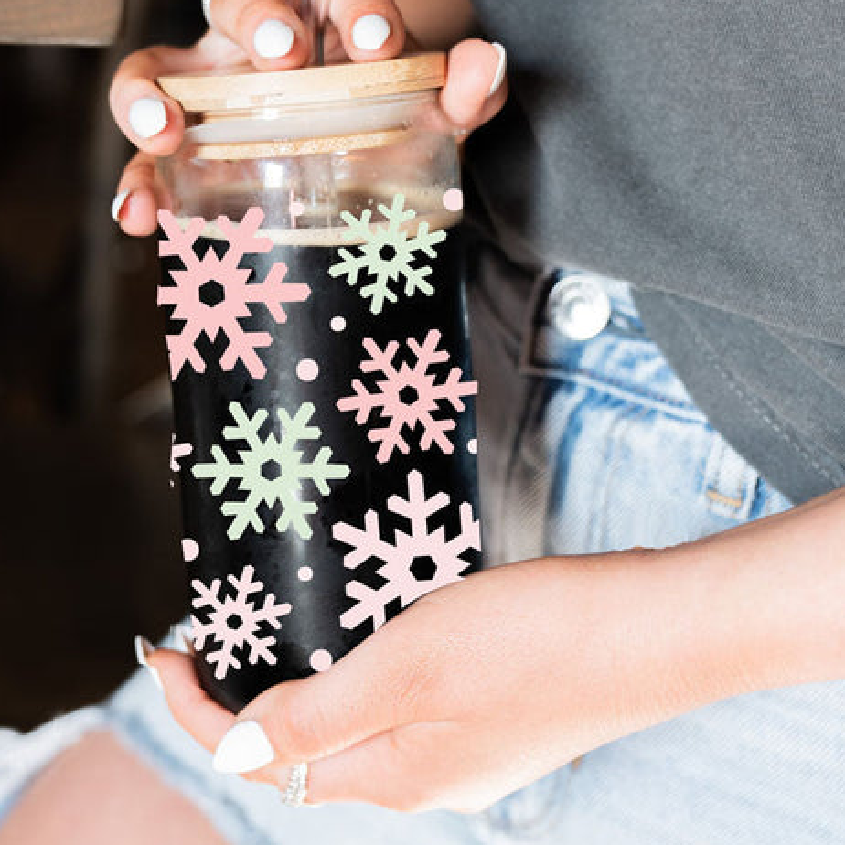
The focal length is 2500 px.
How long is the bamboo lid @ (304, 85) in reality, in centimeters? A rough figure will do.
7 centimeters.

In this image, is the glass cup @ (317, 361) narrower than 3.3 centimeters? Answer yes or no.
No.

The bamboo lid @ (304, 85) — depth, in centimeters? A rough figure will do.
59 centimeters.

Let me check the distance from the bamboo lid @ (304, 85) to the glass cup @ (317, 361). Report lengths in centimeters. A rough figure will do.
7 centimeters.

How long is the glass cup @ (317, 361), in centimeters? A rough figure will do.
15 centimeters.

